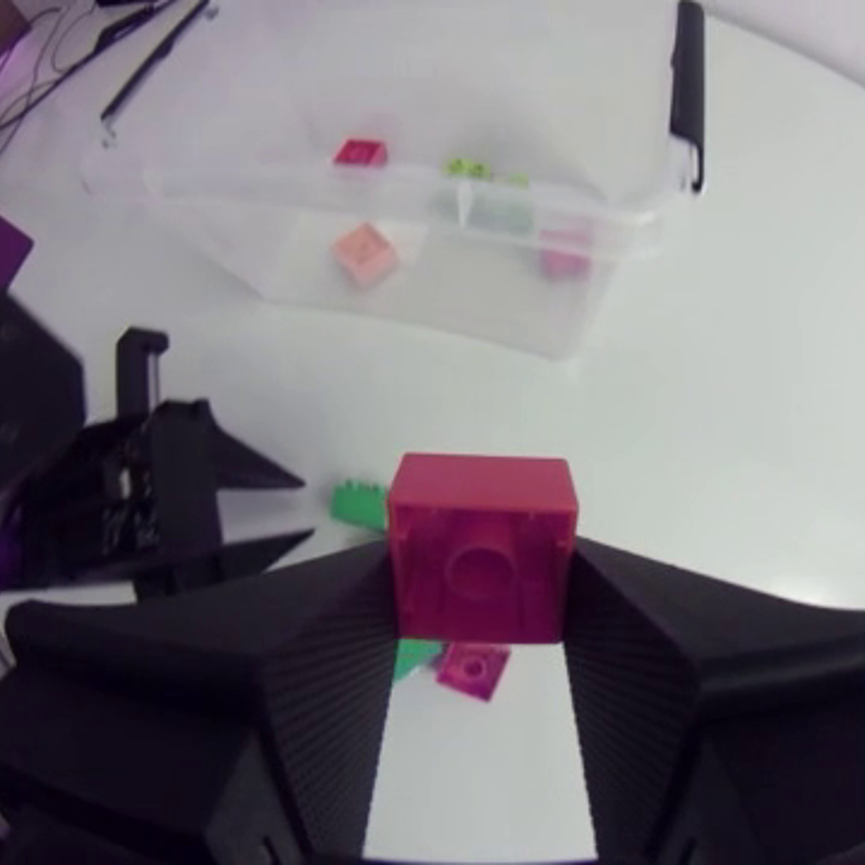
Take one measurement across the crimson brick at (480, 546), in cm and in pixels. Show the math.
Real size: about 3.6 cm
Edge pixels: (478, 647), (483, 457)
Size in the image = sqrt((483 - 478)^2 + (647 - 457)^2) = 190 px
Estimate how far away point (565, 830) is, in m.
0.246
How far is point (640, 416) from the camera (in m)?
0.316
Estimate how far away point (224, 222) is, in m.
0.266
